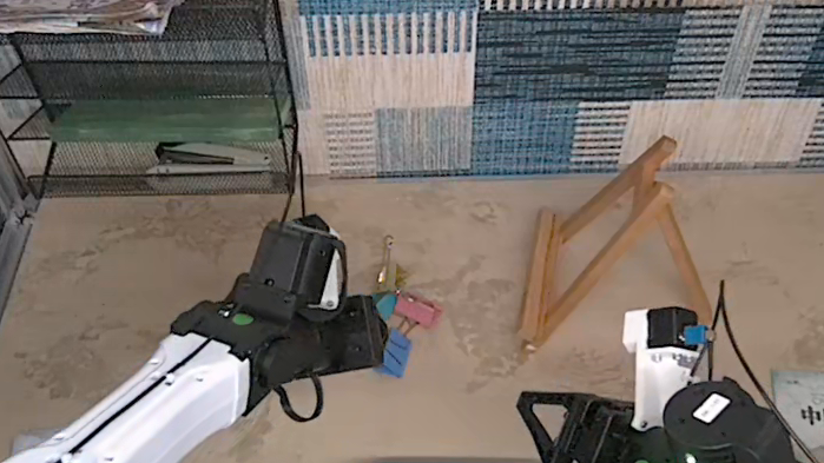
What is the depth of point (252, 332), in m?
0.645
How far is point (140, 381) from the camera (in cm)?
57.5
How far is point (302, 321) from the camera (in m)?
0.746
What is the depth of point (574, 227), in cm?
108.4
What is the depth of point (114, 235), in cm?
118.0
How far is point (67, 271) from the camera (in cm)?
113.8
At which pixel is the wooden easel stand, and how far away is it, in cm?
(538, 315), 102.6 cm
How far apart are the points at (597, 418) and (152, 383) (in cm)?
30.8
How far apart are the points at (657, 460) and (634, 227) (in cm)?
33.7
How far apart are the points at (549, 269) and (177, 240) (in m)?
0.481
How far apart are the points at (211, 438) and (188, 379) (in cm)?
5.1
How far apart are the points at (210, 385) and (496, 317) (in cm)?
54.8
